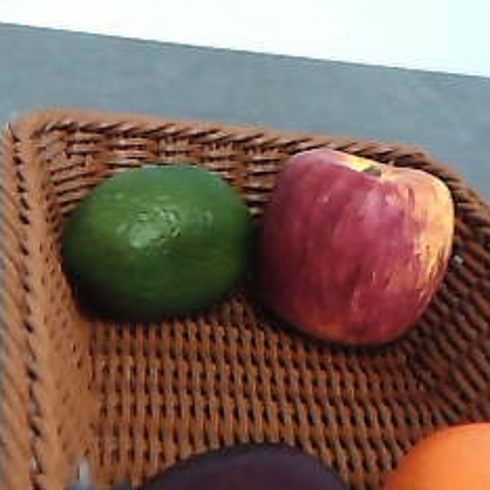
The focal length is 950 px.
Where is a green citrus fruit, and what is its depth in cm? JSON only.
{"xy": [156, 246], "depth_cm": 33.7}
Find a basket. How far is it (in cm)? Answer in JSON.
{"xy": [118, 394], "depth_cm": 32.8}
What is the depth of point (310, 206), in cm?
34.4
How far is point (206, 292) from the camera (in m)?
0.36
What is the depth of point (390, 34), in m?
0.74
